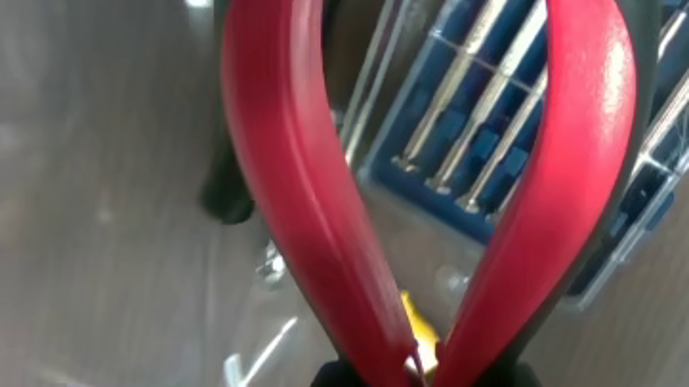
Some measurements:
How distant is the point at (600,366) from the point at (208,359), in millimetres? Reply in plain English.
The estimated distance from the point at (600,366) to the point at (208,359) is 133 mm.

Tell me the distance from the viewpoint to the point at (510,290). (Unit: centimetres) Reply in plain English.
From the lens, the point at (510,290) is about 7.6 cm away.

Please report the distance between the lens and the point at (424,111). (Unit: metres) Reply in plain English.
Seen from the camera, the point at (424,111) lies at a depth of 0.167 m.

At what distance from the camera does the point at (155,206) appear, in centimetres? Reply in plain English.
Relative to the camera, the point at (155,206) sits at a depth of 21.8 cm.

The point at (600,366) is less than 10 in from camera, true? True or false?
true

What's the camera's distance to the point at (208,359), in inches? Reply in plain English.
The estimated depth of the point at (208,359) from the camera is 9.0 in.

